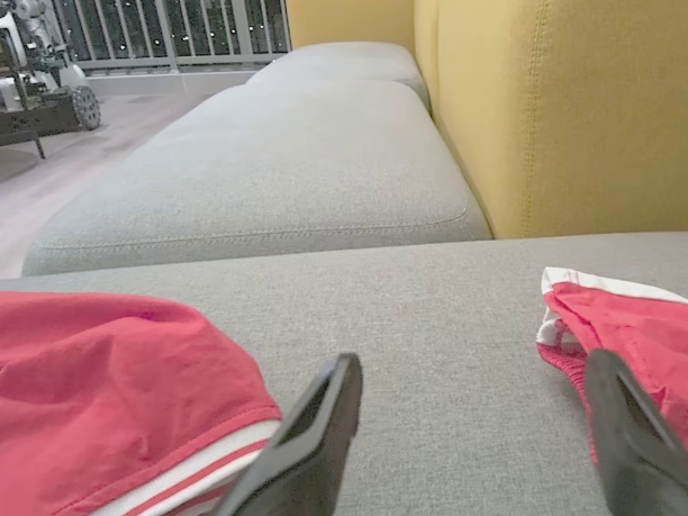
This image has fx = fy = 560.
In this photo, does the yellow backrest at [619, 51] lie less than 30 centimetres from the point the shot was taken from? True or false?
false
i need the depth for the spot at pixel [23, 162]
253.4 centimetres
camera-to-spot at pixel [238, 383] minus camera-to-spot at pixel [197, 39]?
-363.4 centimetres
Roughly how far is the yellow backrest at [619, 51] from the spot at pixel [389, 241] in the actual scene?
32.5 centimetres
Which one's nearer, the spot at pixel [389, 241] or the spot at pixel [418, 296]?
the spot at pixel [418, 296]
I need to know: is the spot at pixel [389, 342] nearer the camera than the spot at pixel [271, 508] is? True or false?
false
